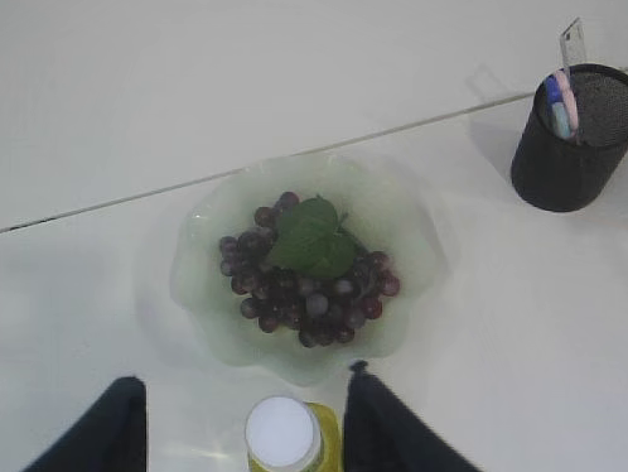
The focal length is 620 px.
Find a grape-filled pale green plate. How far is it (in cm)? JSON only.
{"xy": [387, 220], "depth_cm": 55.9}
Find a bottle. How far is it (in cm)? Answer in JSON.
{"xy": [291, 434], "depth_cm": 33.3}
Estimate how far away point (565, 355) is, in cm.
51.7
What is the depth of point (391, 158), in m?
0.631
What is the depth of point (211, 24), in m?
0.763
